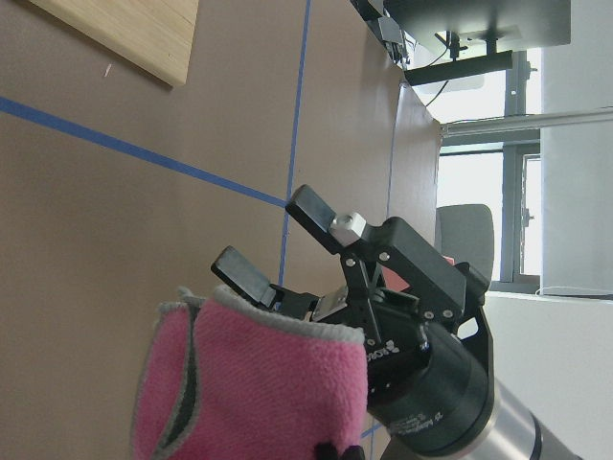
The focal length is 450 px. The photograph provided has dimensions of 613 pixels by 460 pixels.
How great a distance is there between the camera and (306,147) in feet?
2.206

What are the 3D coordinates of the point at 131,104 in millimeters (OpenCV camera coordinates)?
(-159, -116, 405)

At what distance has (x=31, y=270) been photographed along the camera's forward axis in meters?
0.331

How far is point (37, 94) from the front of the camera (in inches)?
13.11

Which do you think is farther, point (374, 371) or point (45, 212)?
point (45, 212)

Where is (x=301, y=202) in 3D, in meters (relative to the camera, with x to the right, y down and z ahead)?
(-0.003, -0.016, 0.240)

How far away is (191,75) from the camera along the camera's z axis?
46.7cm

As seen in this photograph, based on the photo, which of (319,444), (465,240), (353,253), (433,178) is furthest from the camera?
(465,240)

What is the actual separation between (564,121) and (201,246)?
3.624 ft

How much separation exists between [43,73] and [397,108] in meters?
0.812

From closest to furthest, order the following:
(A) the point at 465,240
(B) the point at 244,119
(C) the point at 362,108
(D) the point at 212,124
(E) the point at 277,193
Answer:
(D) the point at 212,124, (B) the point at 244,119, (E) the point at 277,193, (C) the point at 362,108, (A) the point at 465,240

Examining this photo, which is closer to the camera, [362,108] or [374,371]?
[374,371]

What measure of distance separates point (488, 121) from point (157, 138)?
1.090 metres

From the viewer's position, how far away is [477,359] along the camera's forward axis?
0.261 m

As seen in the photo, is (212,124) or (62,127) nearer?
(62,127)

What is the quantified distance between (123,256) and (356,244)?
0.247m

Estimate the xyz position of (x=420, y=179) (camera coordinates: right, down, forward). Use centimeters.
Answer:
(30.3, -14.1, 118.3)

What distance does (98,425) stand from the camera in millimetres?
380

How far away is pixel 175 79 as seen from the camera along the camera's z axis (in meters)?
0.432

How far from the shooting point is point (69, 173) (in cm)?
35.5

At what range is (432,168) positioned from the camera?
128.5 centimetres

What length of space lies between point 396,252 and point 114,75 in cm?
30.3

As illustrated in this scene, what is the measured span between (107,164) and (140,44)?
0.362ft
